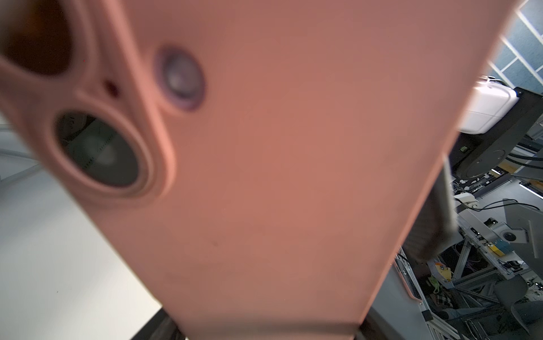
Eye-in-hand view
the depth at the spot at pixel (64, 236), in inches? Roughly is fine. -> 10 in.
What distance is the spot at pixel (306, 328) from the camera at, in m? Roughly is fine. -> 0.07 m.
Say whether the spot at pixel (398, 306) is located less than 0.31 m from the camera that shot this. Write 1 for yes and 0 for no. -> 0
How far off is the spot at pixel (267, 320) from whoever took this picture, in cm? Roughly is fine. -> 7 cm.
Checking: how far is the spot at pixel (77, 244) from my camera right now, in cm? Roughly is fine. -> 26 cm.
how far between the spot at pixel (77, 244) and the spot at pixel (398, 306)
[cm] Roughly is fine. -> 81 cm.
